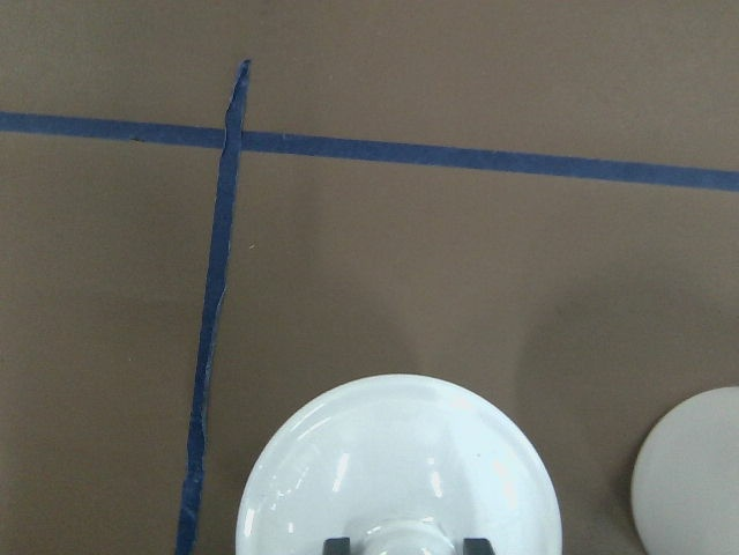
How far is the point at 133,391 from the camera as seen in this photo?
0.781 feet

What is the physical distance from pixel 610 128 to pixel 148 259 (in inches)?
8.51

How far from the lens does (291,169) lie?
0.795 ft

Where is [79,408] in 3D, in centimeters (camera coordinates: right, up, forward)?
(-12.9, -5.7, 23.8)

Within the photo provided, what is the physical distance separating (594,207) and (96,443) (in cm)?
24.5

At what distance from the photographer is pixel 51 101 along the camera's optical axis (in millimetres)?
246

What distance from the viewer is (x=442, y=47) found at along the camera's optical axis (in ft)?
0.80

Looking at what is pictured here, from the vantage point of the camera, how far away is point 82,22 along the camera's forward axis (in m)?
0.25

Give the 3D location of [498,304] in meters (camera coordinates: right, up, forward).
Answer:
(0.057, -0.011, 0.237)

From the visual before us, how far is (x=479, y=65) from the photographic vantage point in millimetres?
244

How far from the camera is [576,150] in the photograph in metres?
0.24

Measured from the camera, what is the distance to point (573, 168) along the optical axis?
0.790 ft

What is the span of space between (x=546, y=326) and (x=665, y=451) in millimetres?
72

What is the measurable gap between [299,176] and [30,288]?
0.432 ft

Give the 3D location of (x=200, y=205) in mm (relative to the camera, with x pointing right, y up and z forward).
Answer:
(-76, 34, 242)

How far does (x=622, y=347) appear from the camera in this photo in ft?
0.77

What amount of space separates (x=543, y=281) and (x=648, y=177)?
0.220 feet

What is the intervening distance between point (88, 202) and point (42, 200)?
21 mm
